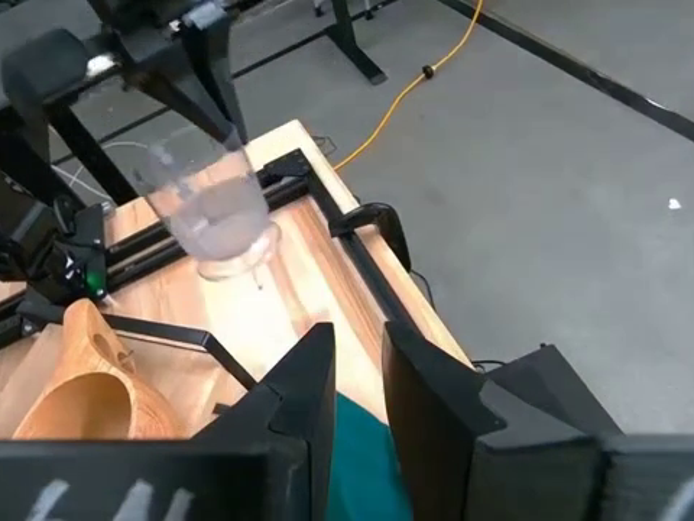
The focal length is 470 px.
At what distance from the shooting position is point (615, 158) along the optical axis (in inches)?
67.89

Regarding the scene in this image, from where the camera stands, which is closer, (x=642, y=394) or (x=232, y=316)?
(x=232, y=316)

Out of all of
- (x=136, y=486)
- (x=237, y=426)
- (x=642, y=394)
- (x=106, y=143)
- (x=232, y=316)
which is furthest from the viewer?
(x=106, y=143)

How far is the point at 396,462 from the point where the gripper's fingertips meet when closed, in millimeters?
321

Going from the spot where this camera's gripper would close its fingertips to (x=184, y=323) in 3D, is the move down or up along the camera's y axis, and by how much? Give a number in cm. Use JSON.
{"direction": "down", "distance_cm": 6.0}

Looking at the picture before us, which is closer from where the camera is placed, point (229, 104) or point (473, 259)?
point (229, 104)

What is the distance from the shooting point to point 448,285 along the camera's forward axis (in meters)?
1.55

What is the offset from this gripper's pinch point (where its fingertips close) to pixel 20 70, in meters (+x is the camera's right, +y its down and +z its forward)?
(-0.195, -0.130, 0.153)

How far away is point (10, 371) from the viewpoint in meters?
0.59

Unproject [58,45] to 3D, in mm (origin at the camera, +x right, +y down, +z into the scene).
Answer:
(-171, -127, 266)

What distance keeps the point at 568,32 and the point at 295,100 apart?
1361 mm

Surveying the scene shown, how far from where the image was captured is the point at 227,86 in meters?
0.32

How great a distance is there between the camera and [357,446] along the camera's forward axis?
0.40 m

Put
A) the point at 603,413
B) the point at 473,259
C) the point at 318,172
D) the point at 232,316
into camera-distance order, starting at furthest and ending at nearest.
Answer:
the point at 473,259 > the point at 603,413 > the point at 318,172 > the point at 232,316

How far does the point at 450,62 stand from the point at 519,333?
60.42 inches

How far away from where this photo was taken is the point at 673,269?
1411 mm

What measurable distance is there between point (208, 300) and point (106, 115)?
2878mm

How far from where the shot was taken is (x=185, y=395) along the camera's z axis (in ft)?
1.66

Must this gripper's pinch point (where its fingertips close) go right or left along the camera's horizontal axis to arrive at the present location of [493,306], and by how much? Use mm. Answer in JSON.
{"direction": "right", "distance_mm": 443}

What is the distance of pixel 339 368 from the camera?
485 millimetres

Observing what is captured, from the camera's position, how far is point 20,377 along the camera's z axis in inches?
22.70

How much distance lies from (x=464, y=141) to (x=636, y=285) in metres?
0.88

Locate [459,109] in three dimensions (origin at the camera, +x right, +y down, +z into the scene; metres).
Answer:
(0.493, -0.669, 2.110)

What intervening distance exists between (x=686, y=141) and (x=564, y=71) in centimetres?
62.1

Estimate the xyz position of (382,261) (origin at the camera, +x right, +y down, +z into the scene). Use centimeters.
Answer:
(4.0, 0.1, 54.9)

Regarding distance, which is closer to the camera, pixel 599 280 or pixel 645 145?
pixel 599 280

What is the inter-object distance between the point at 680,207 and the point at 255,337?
154.5 centimetres
